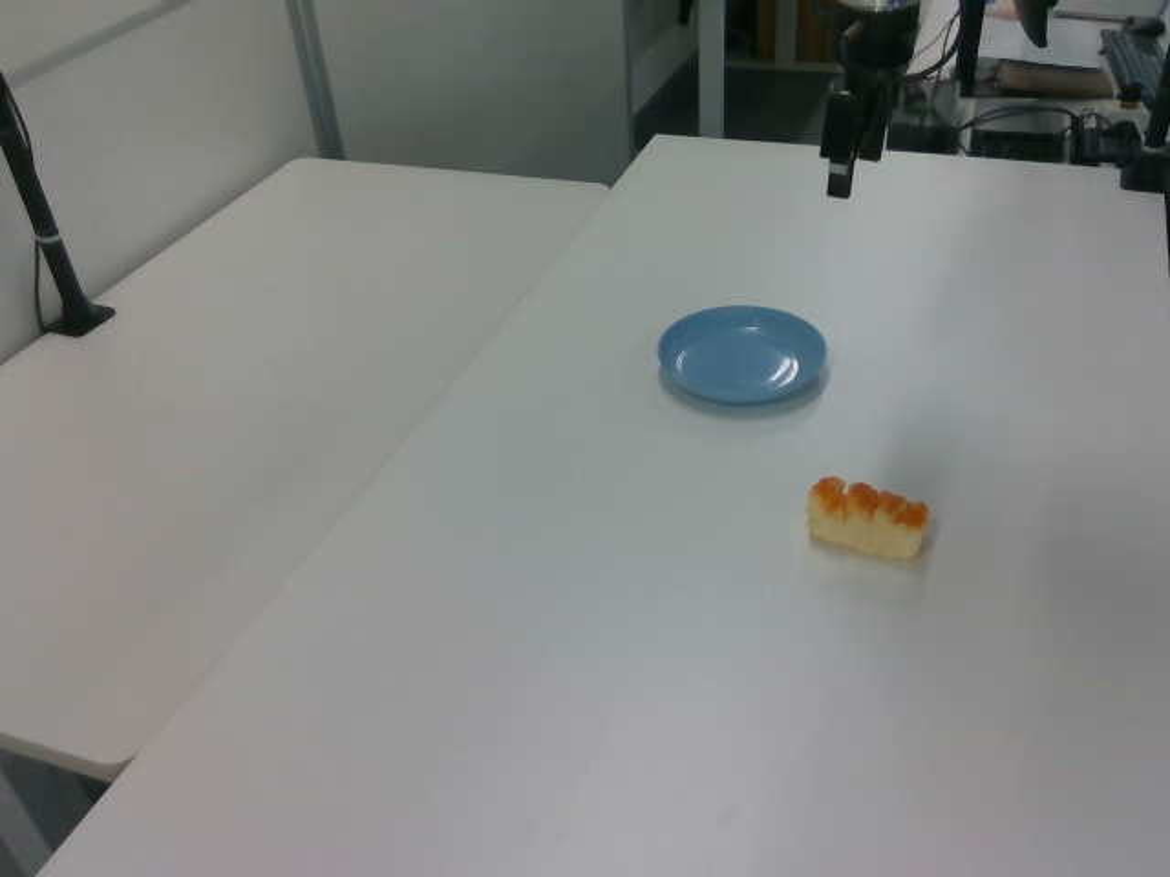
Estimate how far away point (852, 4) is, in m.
0.956
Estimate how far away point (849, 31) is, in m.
0.963
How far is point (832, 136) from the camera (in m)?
1.010
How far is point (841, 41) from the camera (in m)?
0.974
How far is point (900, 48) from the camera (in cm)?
96.3
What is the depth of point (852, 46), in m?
0.968
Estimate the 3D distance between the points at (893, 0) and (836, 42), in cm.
6.5
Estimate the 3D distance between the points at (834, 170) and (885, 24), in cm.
13.1
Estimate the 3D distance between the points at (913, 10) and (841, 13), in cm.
6.3
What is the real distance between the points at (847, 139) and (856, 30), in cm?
9.1
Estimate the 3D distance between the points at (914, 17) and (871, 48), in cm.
4.4
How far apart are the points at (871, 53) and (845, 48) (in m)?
0.024
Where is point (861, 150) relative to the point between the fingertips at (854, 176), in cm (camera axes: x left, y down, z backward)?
-1.4, -3.2, -2.8
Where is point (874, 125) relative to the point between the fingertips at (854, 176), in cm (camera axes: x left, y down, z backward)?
-2.1, -5.1, -0.8
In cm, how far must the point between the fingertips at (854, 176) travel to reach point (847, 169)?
5.8
